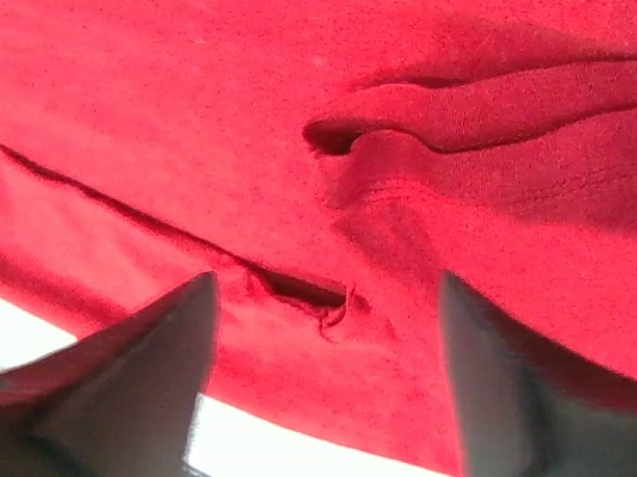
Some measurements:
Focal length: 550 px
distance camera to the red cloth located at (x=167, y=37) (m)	0.177
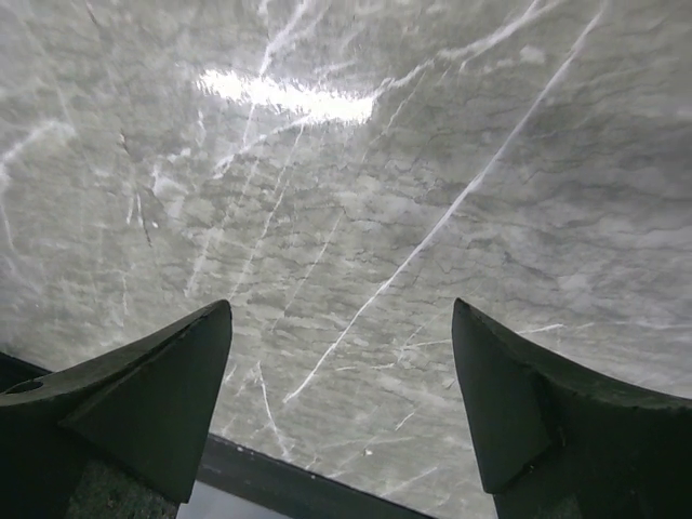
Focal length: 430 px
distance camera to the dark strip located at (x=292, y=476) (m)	0.423
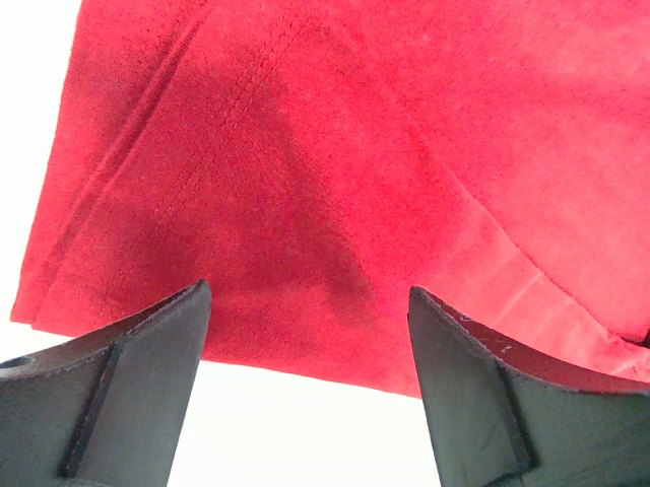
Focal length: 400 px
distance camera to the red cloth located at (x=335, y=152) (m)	0.155
